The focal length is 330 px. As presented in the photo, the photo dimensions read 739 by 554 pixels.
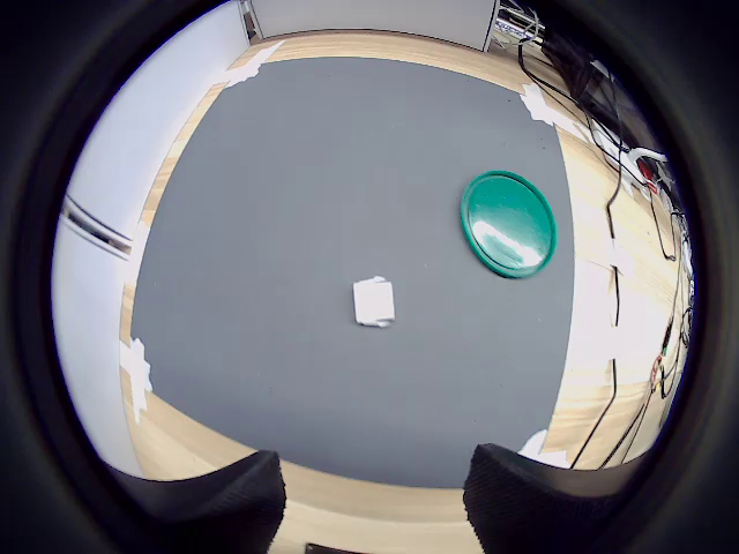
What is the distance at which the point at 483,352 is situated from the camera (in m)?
0.21

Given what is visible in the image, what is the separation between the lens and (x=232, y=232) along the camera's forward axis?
233 millimetres

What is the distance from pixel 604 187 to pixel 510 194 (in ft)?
0.49

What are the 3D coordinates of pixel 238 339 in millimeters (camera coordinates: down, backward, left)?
(39, -219, 98)

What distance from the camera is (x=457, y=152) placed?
0.24 m

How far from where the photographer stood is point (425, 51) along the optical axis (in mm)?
269

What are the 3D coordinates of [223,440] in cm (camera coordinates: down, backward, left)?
(12.6, -20.5, 12.2)

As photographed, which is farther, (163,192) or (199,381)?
(163,192)

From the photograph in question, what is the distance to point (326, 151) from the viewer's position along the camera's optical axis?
242mm

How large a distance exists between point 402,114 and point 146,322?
0.997 feet

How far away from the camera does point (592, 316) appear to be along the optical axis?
0.694 ft

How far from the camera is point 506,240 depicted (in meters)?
0.22

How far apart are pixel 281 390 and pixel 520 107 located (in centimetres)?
34.7

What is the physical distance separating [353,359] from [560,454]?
0.21 m

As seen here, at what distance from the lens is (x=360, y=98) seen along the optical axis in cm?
25.3

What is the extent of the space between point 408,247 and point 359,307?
5.4 cm

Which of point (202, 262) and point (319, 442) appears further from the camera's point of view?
point (202, 262)

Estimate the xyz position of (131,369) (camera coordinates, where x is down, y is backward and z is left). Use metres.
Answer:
(0.088, -0.217, 0.253)

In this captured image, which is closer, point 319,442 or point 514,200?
point 319,442

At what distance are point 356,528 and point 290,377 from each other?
0.15 metres

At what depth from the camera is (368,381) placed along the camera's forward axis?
0.21 metres
